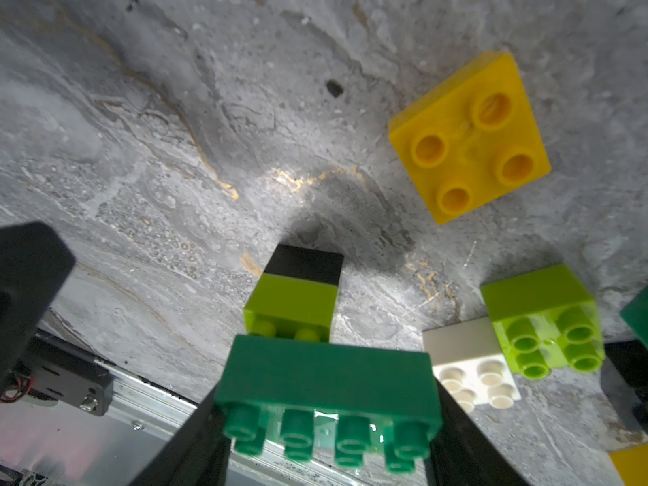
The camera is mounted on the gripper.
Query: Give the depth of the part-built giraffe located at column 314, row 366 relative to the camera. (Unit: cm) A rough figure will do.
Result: 8 centimetres
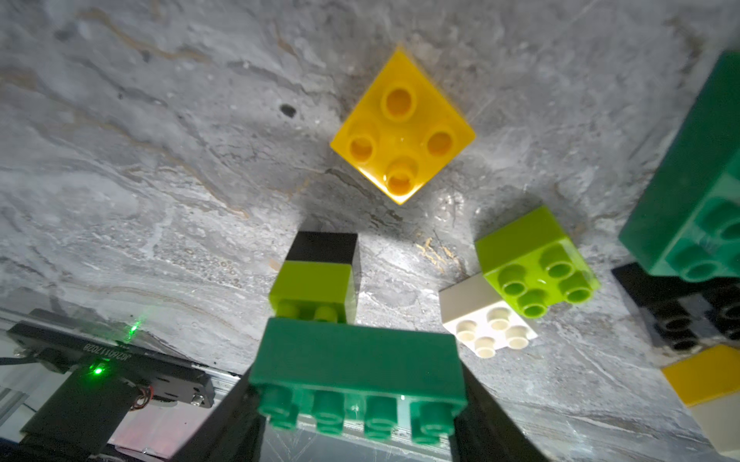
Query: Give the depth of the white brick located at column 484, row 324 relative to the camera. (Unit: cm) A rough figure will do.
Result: 12 centimetres
